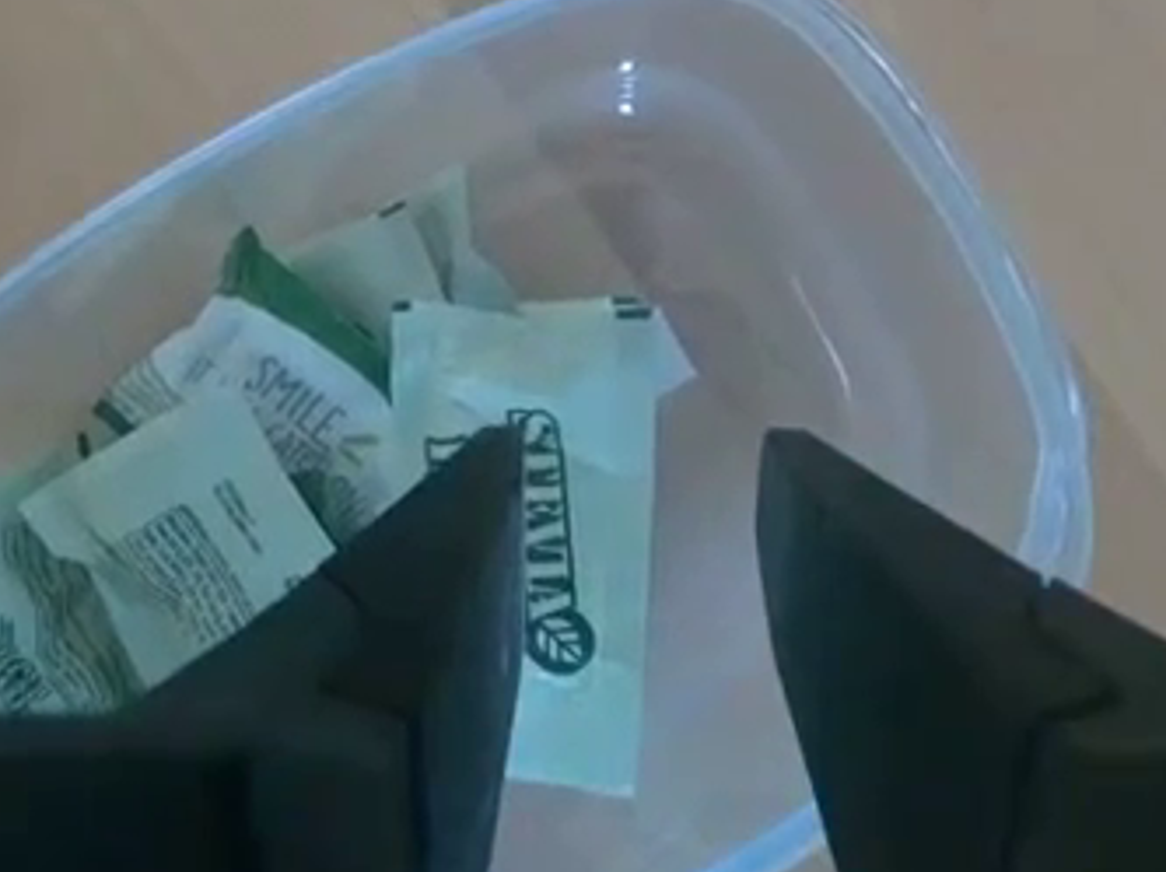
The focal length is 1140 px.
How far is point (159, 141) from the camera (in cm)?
17.0
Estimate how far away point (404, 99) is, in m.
0.168
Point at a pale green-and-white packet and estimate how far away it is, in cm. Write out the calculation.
Location: (568, 365)
Opposite edges: (540, 302), (540, 779)
Span in pixels = 779 - 302 = 477 px
True span: about 6.0 cm
Depth = focal length * true span / span in pixels = 1140 * 6.0 / 477 = 14.3 cm
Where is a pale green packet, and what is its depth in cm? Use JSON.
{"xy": [271, 344], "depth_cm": 14.8}
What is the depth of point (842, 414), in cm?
17.0
